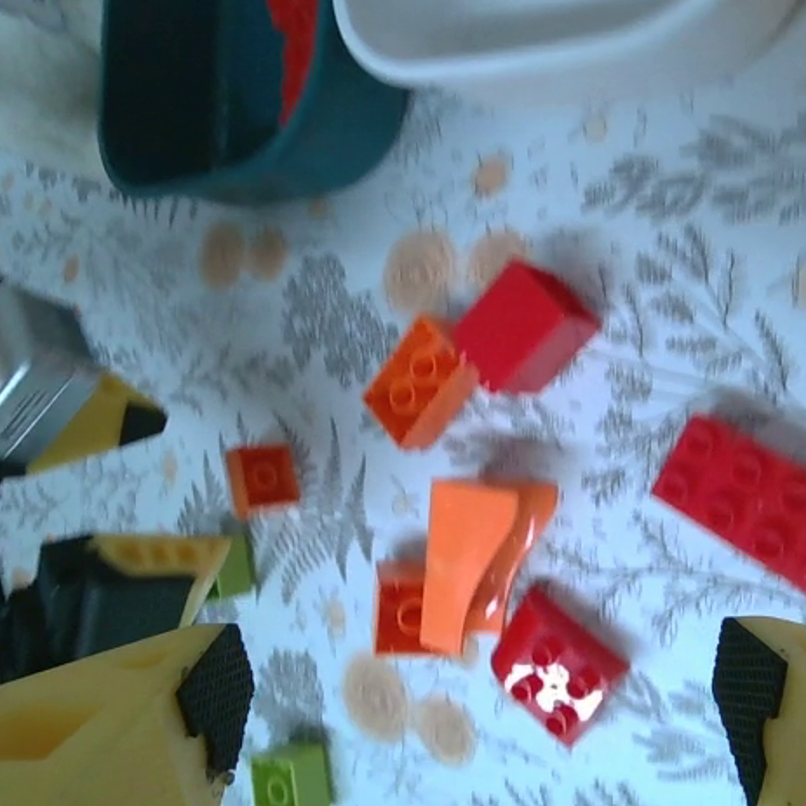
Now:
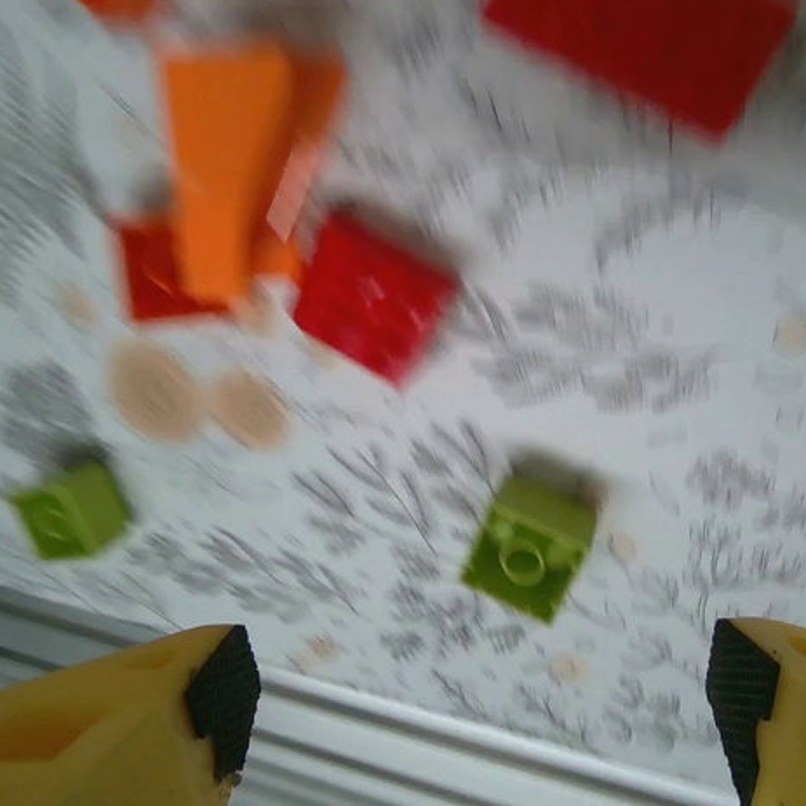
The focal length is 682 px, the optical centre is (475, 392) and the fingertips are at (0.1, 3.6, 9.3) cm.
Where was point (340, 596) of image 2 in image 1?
out of view
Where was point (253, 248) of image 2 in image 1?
[470, 613]
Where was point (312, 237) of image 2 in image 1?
[514, 602]
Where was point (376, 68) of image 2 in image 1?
[578, 496]
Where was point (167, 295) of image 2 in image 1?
[403, 633]
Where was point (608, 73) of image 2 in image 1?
[745, 545]
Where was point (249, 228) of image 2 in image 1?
[471, 602]
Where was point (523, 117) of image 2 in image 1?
[684, 547]
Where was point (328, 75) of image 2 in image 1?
[542, 498]
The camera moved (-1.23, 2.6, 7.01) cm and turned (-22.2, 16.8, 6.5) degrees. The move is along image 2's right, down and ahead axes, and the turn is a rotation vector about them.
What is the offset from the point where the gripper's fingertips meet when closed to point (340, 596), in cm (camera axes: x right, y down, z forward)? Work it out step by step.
In image 1: out of view, so can't triangulate
Depth by eye ~ 25.6 cm
Right of the camera = (x - centre x) * depth / focal length = (340 - 475) * 25.6 / 682 = -5.1 cm
Down from the camera = (y - centre y) * depth / focal length = (596 - 392) * 25.6 / 682 = 7.7 cm
From the fingertips = (right, down, depth) - fingertips = (-5.1, 7.7, 25.6) - (0.1, 3.6, 9.3) = (-5.2, 4.1, 16.3) cm
Would the fingertips close on that exact spot? no
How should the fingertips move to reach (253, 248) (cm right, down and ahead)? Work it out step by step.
In image 1: (470, 613)
Lens distortion: small
With the camera's turn undone = (470, 613) rotated by (22.2, -16.8, -6.5) degrees = (277, 354)
Parallax in y = 354 - 248 = 106 px
Pixels from centre = 354 - 392 = -38 px
Depth = (focal length * move down - pixels from centre * move ahead) / parallax = (682 * 2.6 - (-38) * 7.01) / 106 = (1773.2 - (-266.38)) / 106 = 2039.58 / 106 = 19.2 cm
Right of the camera = (x - centre x) * depth / focal length = (253 - 475) * 19.2 / 682 = -6.2 cm
Down from the camera = (y - centre y) * depth / focal length = (248 - 392) * 19.2 / 682 = -4.1 cm
From the fingertips = (right, down, depth) - fingertips = (-6.2, -4.1, 19.2) - (0.1, 3.6, 9.3) = (-6.3, -7.7, 9.9) cm
Would the fingertips close on that exact spot? no
